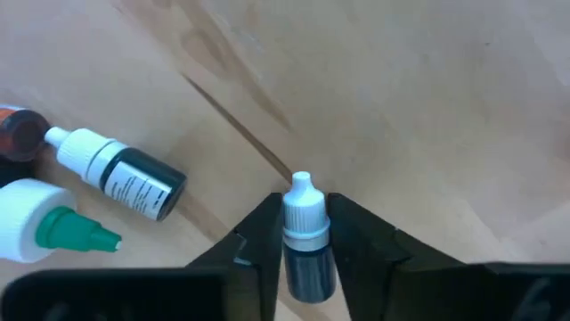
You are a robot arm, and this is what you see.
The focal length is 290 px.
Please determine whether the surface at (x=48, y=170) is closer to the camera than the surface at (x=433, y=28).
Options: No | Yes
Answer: No
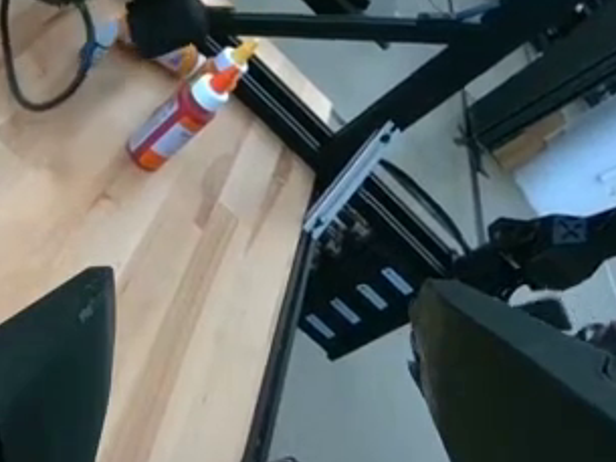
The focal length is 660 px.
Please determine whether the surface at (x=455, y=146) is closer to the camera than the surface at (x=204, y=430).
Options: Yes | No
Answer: No
